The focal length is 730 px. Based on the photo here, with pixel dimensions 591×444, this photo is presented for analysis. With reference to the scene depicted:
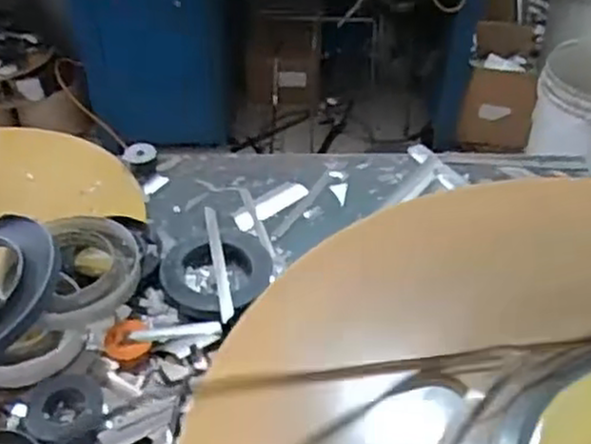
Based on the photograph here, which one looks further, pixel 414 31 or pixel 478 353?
pixel 414 31

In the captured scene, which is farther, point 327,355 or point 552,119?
point 552,119

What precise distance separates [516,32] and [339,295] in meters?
1.73

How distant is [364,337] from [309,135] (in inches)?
63.95

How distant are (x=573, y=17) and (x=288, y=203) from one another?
193.9 cm

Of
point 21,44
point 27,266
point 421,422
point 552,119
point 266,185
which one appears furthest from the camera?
point 21,44

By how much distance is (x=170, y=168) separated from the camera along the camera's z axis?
996 millimetres

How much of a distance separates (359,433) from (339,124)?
5.833ft

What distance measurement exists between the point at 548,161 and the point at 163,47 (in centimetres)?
137.7

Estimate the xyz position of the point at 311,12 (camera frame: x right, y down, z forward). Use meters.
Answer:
(0.049, -0.631, 2.220)

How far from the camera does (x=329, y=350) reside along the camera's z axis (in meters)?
0.73

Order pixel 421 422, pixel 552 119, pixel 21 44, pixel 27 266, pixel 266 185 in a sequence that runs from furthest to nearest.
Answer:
pixel 21 44 > pixel 552 119 > pixel 266 185 > pixel 27 266 > pixel 421 422

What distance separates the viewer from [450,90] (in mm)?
2096

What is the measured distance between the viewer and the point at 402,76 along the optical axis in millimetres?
2313

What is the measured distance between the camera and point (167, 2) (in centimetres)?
202.7

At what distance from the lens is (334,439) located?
1.990ft

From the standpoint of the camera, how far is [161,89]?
2.15 m

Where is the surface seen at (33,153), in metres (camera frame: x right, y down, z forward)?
(-0.343, -0.089, 0.949)

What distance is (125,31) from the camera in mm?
2063

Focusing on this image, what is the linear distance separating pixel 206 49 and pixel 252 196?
4.317ft

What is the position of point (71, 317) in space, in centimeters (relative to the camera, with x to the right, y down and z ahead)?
(-22.4, 9.6, 72.8)

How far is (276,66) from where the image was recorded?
7.669 ft
